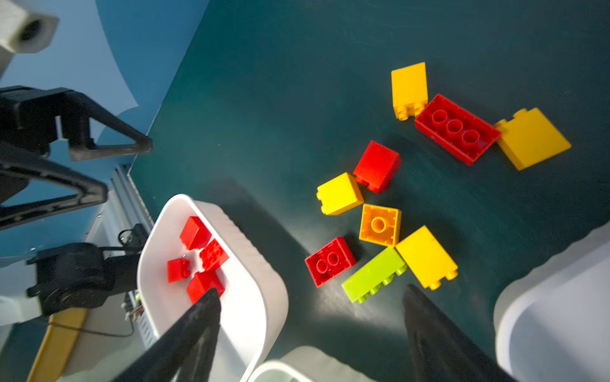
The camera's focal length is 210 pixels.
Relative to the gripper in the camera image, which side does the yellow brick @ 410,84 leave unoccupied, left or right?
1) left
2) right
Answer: 1
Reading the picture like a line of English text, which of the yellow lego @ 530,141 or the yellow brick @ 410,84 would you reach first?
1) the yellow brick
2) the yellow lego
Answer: 1
